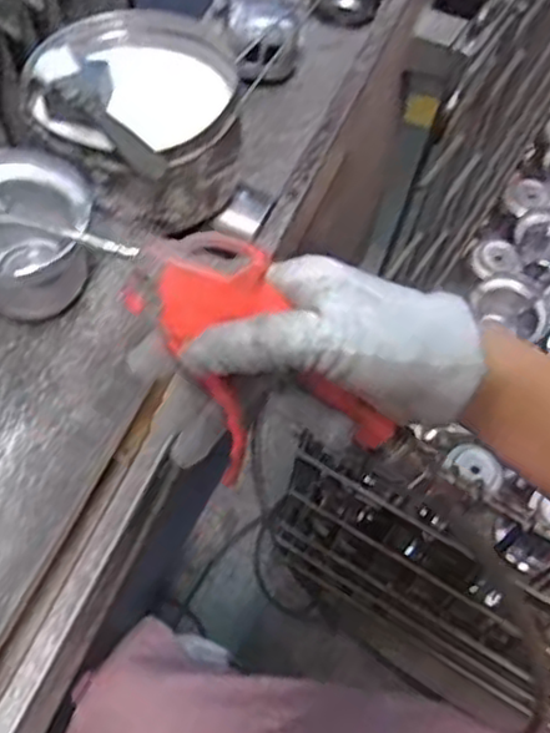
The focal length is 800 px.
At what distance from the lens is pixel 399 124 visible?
3.415 ft

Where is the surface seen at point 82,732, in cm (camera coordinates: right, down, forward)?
(-15.6, 29.7, 64.1)

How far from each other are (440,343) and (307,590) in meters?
0.861

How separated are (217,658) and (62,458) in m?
0.639

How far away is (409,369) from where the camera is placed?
0.319 m

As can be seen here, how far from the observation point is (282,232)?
0.652 meters

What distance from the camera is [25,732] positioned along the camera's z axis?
1.580 feet

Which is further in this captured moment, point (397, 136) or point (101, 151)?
point (397, 136)

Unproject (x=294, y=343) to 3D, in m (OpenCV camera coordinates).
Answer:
(0.008, -0.009, 0.314)

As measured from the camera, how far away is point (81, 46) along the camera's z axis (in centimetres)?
58.9

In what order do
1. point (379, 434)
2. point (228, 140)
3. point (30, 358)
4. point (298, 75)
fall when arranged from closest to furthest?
point (379, 434) → point (30, 358) → point (228, 140) → point (298, 75)

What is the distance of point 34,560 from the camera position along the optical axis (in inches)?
17.89

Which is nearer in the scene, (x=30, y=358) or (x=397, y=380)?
(x=397, y=380)

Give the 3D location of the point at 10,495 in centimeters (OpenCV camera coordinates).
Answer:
(-15.6, 7.6, 46.6)

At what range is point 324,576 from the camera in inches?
39.66

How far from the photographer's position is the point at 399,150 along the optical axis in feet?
3.561

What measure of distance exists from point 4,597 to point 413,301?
283mm

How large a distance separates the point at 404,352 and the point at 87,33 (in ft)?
1.334

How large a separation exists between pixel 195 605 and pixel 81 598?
61.9 centimetres

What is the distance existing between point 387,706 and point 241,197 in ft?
1.325

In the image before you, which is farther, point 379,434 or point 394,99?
point 394,99

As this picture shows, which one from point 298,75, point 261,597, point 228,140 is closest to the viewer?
point 228,140

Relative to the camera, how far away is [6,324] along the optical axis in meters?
0.521
